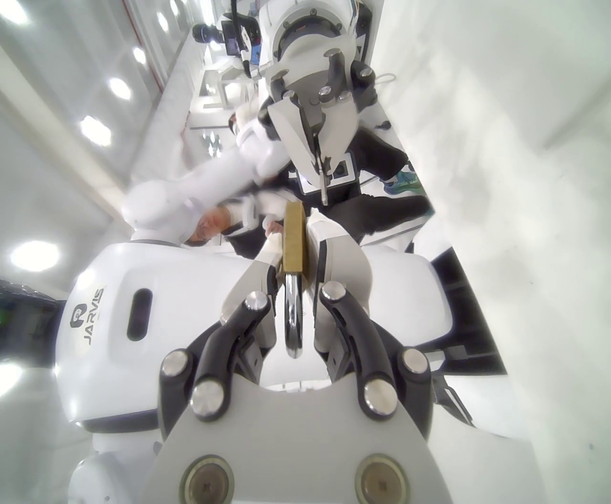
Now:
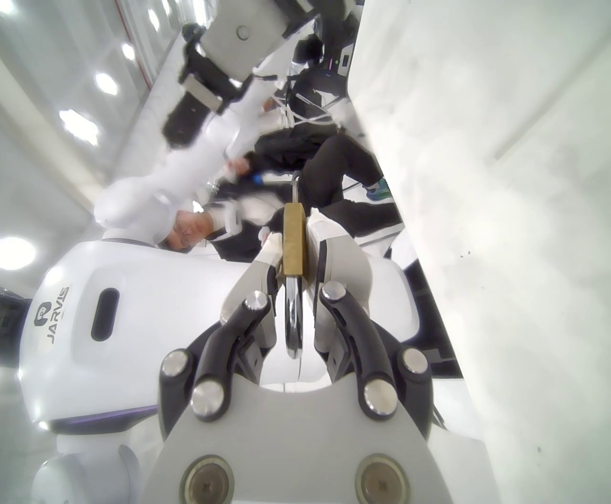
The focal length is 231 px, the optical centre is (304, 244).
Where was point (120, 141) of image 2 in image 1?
[135, 144]
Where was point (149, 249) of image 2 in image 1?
[178, 250]
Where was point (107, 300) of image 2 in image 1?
[140, 301]
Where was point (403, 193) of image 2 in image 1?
[436, 184]
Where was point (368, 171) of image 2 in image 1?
[387, 164]
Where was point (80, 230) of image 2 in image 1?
[101, 231]
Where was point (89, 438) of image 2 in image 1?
[126, 436]
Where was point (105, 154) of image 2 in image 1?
[121, 157]
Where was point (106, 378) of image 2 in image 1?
[143, 377]
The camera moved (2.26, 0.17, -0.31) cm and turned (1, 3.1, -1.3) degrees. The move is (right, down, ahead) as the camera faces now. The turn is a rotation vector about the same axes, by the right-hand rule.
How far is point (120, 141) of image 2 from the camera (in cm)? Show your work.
Same point in image 1: (135, 144)
Lens distortion: too large to triangulate
Estimated depth: about 418.7 cm
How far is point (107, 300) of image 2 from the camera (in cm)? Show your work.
Same point in image 1: (140, 301)
Lens distortion: too large to triangulate
Estimated depth: about 29.4 cm
